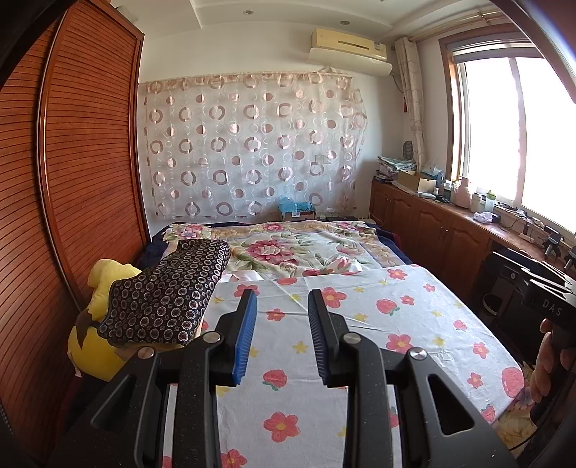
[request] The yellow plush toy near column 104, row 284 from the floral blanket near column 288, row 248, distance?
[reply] Approximately 33.9 in.
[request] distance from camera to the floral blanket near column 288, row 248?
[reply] Its depth is about 44.5 in.
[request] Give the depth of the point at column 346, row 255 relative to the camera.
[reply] I'd estimate 41.8 in.
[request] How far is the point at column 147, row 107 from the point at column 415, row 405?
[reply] 90.1 in or so.
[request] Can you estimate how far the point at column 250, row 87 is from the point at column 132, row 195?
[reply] Estimated: 53.1 in.
